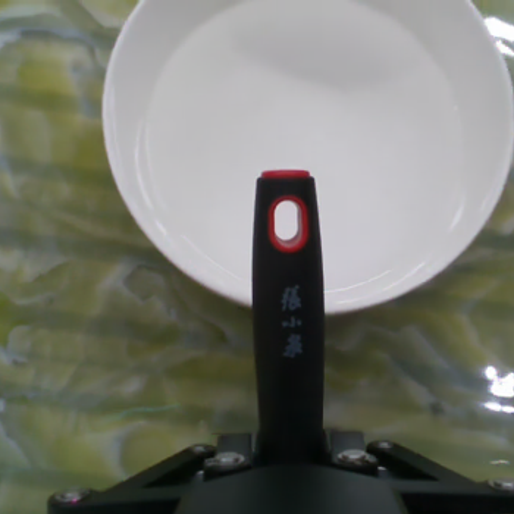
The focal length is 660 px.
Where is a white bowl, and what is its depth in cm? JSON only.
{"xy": [350, 90], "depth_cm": 36.1}
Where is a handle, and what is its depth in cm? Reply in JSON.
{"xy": [288, 259], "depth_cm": 14.3}
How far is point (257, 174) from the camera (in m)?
0.35
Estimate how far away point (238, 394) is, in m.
0.35
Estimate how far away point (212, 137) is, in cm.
34.4
